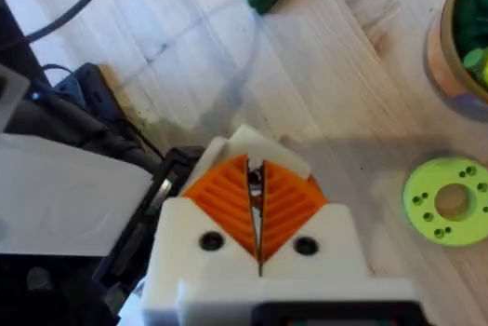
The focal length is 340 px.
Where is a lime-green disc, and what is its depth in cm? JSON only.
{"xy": [462, 231], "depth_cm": 33.4}
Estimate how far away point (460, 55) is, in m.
0.289
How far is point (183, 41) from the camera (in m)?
0.405
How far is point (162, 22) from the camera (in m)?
0.409
